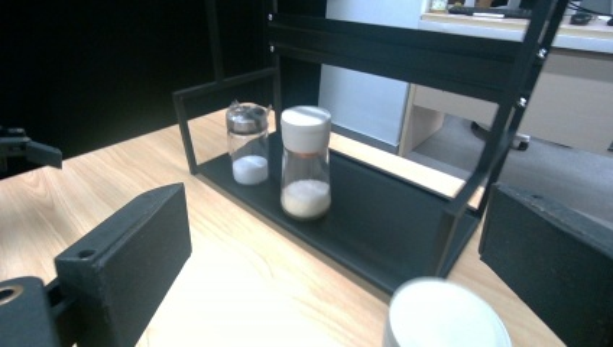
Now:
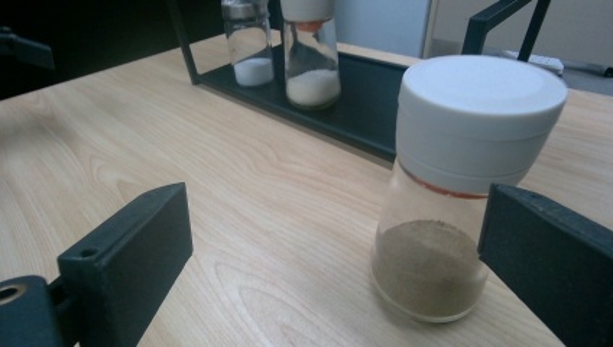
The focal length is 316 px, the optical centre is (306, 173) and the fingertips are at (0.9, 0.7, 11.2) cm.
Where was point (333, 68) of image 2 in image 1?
[325, 187]
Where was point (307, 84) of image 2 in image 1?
[301, 200]
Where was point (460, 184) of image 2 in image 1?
out of view
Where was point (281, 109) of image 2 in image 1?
[275, 218]
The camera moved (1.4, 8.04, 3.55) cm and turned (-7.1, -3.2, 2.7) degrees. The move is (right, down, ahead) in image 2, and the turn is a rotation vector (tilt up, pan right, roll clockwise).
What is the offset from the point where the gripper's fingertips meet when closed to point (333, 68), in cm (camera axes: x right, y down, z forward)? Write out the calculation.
Same point in image 1: (325, 187)
Lens distortion: small
With the camera's turn undone = (325, 187) rotated by (7.1, 3.2, -2.7) degrees = (343, 146)
Parallax in y = 146 − 68 = 78 px
Pixels from centre = 146 − 173 = -27 px
Depth = (focal length × move down − pixels from centre × move ahead) / parallax = (316 × 8.04 − (-27) × 3.55) / 78 = (2540.64 − (-95.85)) / 78 = 2636.49 / 78 = 33.8 cm
Right of the camera = (x − centre x) × depth / focal length = (333 − 306) × 33.8 / 316 = 2.9 cm
Down from the camera = (y − centre y) × depth / focal length = (68 − 173) × 33.8 / 316 = -11.2 cm
From the fingertips = (right, down, depth) − fingertips = (2.9, -11.2, 33.8) − (0.9, 0.7, 11.2) = (2.0, -11.9, 22.6) cm
If I closed now, would that point be between the fingertips? no
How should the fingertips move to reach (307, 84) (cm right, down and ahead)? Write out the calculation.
Same point in image 1: (301, 200)
Lens distortion: small
With the camera's turn undone = (301, 200) rotated by (7.1, 3.2, -2.7) degrees = (319, 161)
Parallax in y = 161 − 84 = 77 px
Pixels from centre = 161 − 173 = -12 px
Depth = (focal length × move down − pixels from centre × move ahead) / parallax = (316 × 8.04 − (-12) × 3.55) / 77 = (2540.64 − (-42.6)) / 77 = 2583.24 / 77 = 33.5 cm
Right of the camera = (x − centre x) × depth / focal length = (307 − 306) × 33.5 / 316 = 0.1 cm
Down from the camera = (y − centre y) × depth / focal length = (84 − 173) × 33.5 / 316 = -9.4 cm
From the fingertips = (right, down, depth) − fingertips = (0.1, -9.4, 33.5) − (0.9, 0.7, 11.2) = (-0.8, -10.1, 22.3) cm
If I closed now, would that point be between the fingertips? no
